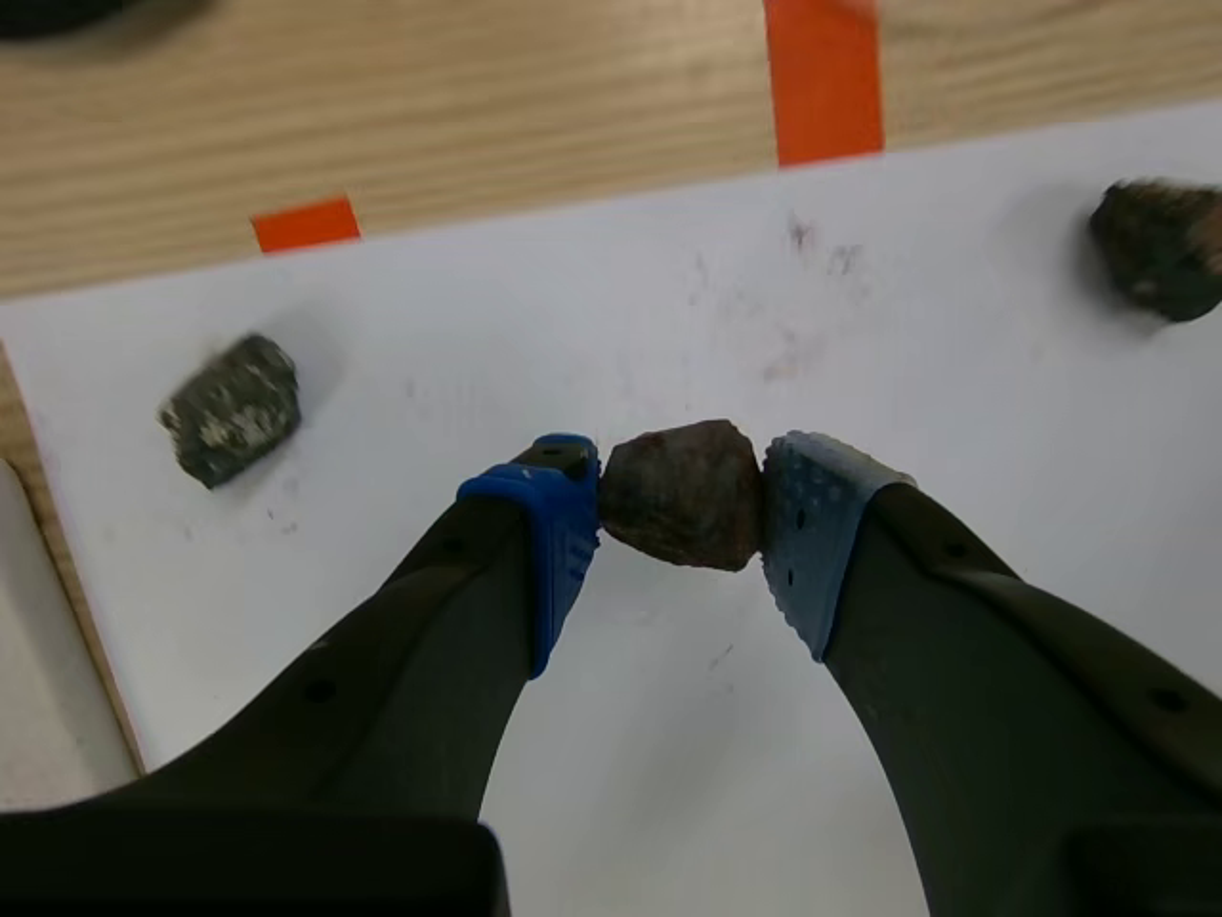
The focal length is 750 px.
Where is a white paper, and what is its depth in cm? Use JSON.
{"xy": [917, 344], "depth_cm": 15.1}
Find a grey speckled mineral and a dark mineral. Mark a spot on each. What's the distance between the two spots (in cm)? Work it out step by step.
Grey speckled mineral: at (230, 405), depth ~ 13.6 cm
Dark mineral: at (1161, 247), depth ~ 12.9 cm
Difference across the image ~ 16.8 cm
Depth difference = 13.6 - 12.9 = 0.7 cm
Distance = sqrt(difference across the image**2 + depth difference**2) = sqrt(16.8**2 + 0.7**2) = 16.8 cm
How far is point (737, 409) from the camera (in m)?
0.15
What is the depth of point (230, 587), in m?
0.17
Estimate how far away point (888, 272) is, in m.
0.15
